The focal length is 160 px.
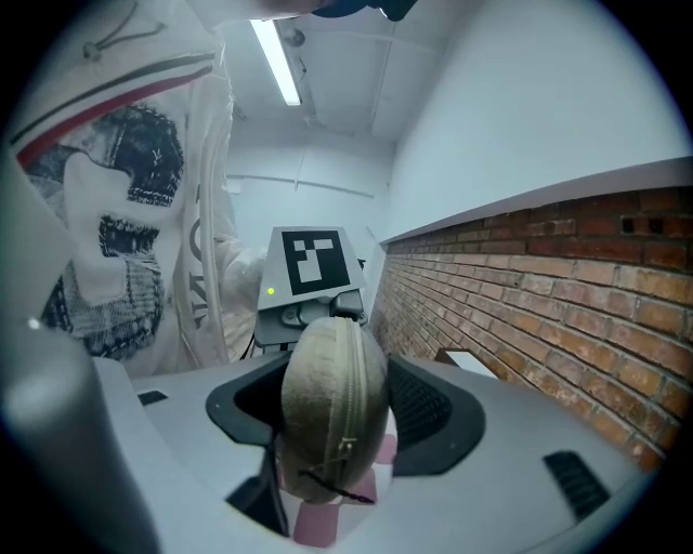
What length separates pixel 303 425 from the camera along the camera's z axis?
0.07 meters

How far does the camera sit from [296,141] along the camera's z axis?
205.5cm

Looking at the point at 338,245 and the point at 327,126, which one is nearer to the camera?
the point at 338,245

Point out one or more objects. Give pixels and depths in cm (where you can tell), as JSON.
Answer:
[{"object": "black cord", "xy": [353, 497]}, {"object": "case", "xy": [330, 400], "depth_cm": 7.4}]

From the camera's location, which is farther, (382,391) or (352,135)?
(352,135)

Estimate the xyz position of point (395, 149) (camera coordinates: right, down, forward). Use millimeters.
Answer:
(737, -1933, 2098)

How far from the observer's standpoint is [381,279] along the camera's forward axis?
227.3cm

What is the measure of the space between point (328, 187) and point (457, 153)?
194.6 cm

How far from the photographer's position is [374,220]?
2317 mm

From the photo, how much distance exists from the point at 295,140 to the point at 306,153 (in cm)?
32.1

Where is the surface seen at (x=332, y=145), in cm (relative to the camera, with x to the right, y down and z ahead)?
(-22.2, -198.1, 210.1)

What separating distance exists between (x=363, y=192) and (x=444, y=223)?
1.76m

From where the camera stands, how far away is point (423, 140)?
3.383ft

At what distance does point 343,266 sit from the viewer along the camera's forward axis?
0.15 metres

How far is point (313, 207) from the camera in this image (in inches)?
89.49

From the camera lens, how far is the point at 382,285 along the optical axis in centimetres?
215.1

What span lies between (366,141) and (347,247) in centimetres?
283.8

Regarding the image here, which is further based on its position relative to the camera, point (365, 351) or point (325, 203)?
point (325, 203)
